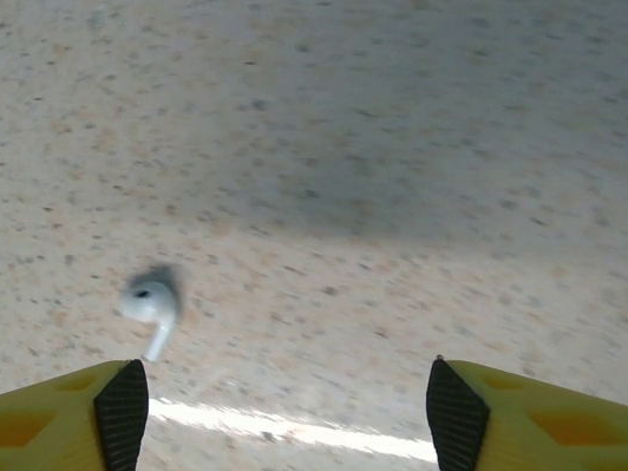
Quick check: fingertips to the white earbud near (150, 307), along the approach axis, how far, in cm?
Roughly 6.6 cm.

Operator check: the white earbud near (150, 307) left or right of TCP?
My answer: left.

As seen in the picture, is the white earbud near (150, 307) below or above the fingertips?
In the picture, the white earbud near (150, 307) is above the fingertips.

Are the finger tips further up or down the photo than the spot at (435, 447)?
In the photo, the finger tips appear further up.

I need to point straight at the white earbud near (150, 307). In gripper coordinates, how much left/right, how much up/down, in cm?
It's 4.8 cm left and 3.3 cm down in the gripper's frame.

